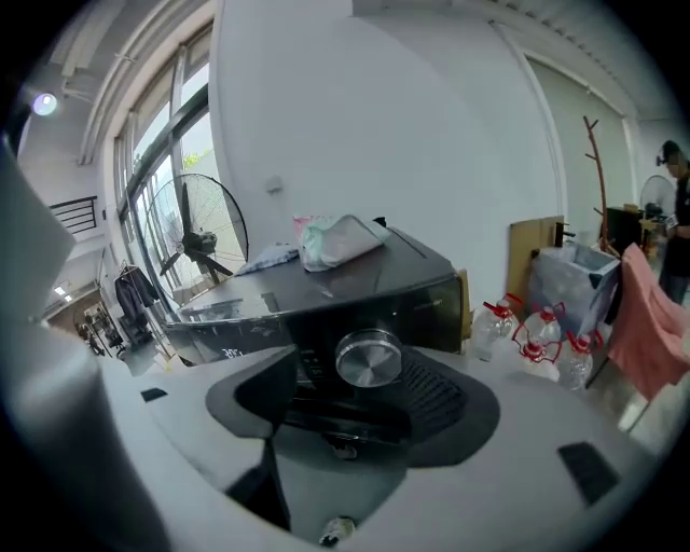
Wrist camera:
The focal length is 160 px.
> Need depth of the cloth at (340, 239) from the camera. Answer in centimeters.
27.0 centimeters.
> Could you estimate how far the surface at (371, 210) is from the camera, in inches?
40.8 inches.
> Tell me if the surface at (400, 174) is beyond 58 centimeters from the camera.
Yep.
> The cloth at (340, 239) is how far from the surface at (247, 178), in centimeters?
121.3 centimeters.
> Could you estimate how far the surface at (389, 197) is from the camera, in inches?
39.1 inches.
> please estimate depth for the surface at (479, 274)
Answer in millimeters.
1114 millimeters.
